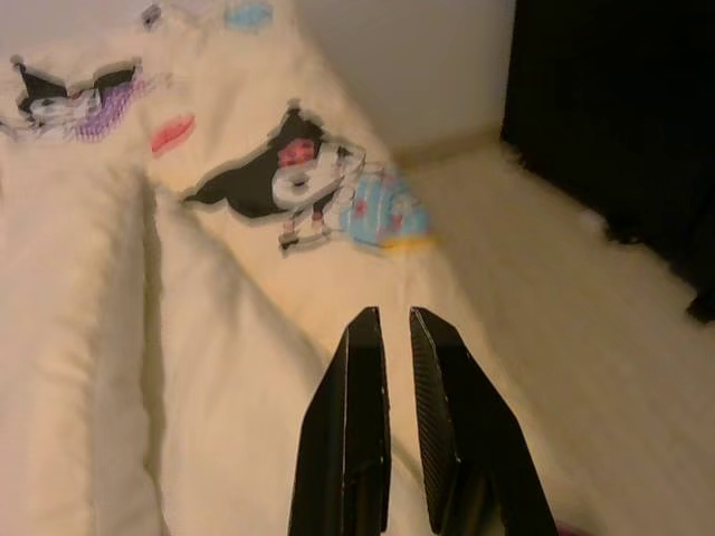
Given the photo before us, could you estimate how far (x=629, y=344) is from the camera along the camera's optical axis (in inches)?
31.15

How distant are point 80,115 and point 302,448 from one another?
0.739 meters

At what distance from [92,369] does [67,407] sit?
0.074 feet

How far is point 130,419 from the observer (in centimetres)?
22.4

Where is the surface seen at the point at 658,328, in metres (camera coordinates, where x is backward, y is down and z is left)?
(-0.796, 0.116, -0.531)

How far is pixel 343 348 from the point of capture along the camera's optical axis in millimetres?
88

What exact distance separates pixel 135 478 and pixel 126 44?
2.668 feet

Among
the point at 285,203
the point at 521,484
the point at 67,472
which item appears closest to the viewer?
the point at 521,484

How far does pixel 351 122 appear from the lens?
1.644ft

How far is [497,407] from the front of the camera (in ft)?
0.250

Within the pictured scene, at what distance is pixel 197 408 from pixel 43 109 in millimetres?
656

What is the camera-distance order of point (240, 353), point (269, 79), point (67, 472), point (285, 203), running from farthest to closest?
point (269, 79)
point (285, 203)
point (240, 353)
point (67, 472)

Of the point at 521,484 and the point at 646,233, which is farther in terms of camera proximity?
the point at 646,233

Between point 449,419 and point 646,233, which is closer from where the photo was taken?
point 449,419

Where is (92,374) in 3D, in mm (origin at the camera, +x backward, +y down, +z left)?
(-226, 56, 132)

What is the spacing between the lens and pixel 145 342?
27.6cm

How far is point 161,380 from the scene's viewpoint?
0.258 m

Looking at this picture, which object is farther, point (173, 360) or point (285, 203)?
point (285, 203)

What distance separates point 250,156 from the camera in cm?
47.5

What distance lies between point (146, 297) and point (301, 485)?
267 millimetres

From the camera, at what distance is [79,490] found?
18.6 centimetres

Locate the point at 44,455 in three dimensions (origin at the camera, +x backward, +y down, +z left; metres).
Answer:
(-0.192, 0.081, 0.133)

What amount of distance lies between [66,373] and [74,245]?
0.352ft
